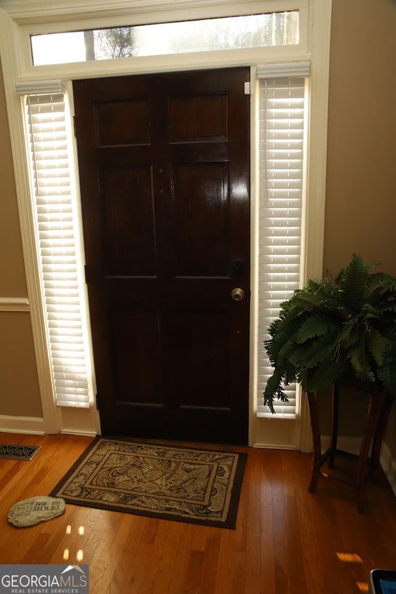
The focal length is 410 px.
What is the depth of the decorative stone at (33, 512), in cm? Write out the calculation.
Opposite edges: (7, 519), (65, 502)
Real size: about 31.3 cm
Size in the image = sqrt((65 - 7)^2 + (519 - 502)^2) = 60 px
Distance from the camera = focal length * real size / size in the image = 410 * 31.3 / 60 = 213.9 cm
